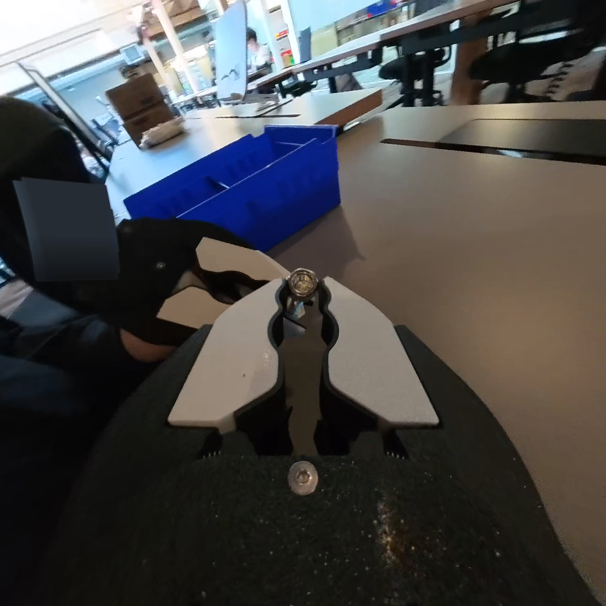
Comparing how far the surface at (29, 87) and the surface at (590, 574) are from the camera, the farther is the surface at (29, 87).
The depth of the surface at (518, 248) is 23.7 cm.
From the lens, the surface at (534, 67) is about 143.9 cm away.
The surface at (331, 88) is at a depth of 264.2 cm.
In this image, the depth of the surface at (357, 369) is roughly 7.5 cm.
